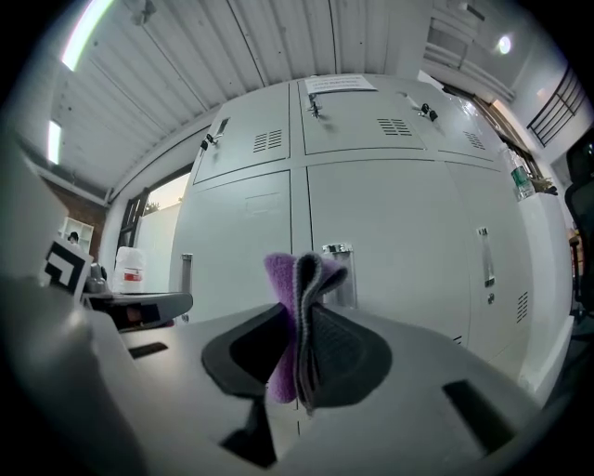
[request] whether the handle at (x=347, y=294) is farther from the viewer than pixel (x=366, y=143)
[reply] No.
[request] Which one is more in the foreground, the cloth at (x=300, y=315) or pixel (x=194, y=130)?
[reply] cloth at (x=300, y=315)
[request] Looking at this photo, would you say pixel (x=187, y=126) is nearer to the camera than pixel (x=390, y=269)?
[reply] No.
